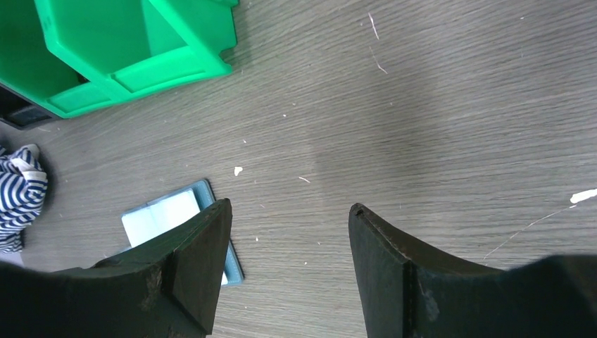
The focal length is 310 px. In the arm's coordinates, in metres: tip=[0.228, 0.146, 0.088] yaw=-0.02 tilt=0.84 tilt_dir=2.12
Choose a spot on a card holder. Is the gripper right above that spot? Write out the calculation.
Card holder: pixel (165, 215)
Where the gripper would land: (346, 180)
Error right in the picture ~ -0.190 m
Error up in the picture ~ -0.057 m
Picture right, in the arm's axes = (cos(yaw), sin(yaw)) = (cos(-0.02), sin(-0.02)) = (1.000, -0.020)
Picture up, in the arm's axes = (-sin(yaw), cos(yaw)) = (0.020, 1.000)
Move = error right * picture right + error up * picture up = -0.190 * (1.000, -0.020) + (-0.057) * (0.020, 1.000) = (-0.191, -0.053) m
New position = tip + move = (0.228, 0.146) + (-0.191, -0.053) = (0.037, 0.093) m
Distance to move = sqrt((-0.191)**2 + (-0.053)**2) = 0.198 m
Lined up (within 0.02 m)? 0.198 >= 0.02, so no
